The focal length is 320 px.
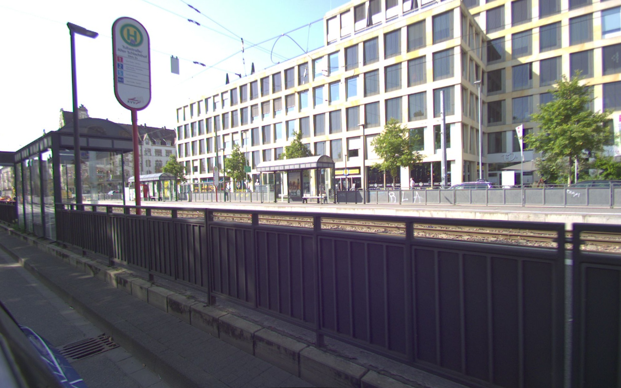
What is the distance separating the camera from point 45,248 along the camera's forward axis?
293 inches

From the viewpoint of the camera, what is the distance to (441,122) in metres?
27.7

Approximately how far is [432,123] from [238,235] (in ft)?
104

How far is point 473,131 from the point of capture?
36.4 metres

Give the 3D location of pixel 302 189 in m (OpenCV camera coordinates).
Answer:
(-0.20, -0.21, 22.40)

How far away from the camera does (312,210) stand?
1625 centimetres

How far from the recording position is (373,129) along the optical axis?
38596mm

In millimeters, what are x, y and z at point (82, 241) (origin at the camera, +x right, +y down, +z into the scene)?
(-4169, 877, 6036)

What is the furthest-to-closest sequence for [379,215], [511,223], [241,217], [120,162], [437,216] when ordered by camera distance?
[241,217] → [379,215] → [437,216] → [511,223] → [120,162]

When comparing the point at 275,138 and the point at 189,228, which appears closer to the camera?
the point at 189,228

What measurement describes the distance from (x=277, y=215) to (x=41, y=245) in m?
11.3

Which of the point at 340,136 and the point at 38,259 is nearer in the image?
the point at 38,259

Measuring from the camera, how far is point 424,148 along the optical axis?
3499cm

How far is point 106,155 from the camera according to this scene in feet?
33.7

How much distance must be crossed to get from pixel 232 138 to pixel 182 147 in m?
16.8

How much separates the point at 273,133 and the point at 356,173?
645 inches

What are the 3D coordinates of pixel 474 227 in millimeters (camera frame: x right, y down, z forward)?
(5505, 1111, 10542)

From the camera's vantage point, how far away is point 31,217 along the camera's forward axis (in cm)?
908

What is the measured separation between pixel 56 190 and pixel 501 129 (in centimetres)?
4405

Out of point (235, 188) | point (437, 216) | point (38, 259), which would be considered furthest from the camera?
point (235, 188)

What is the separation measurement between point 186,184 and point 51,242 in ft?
174

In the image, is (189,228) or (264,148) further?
(264,148)

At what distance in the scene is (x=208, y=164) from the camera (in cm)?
6290
